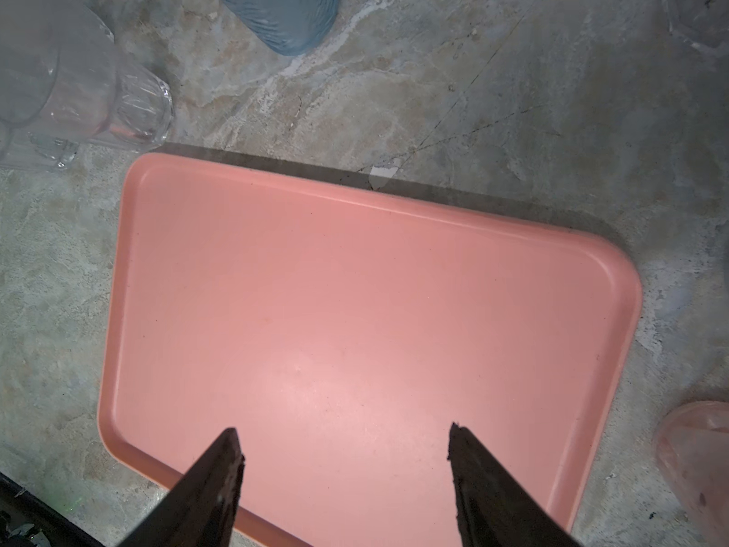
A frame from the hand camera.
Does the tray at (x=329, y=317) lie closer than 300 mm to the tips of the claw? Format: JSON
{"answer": true}
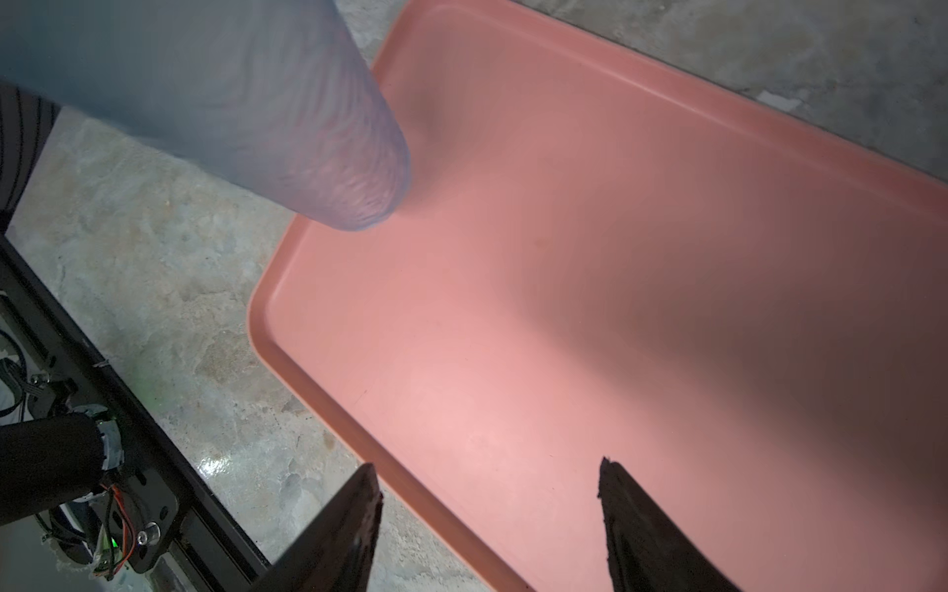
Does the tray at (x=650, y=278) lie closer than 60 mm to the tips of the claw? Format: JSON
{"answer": false}
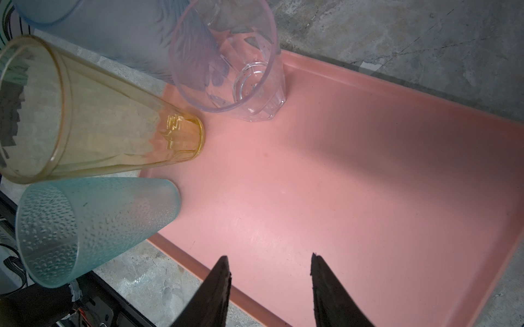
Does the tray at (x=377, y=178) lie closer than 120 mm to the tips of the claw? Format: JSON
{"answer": false}
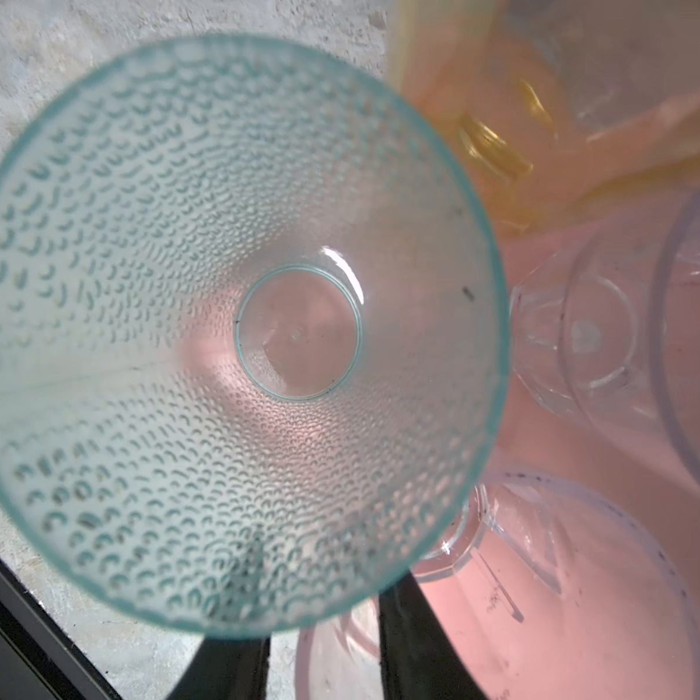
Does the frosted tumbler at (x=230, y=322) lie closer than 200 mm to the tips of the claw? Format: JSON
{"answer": true}
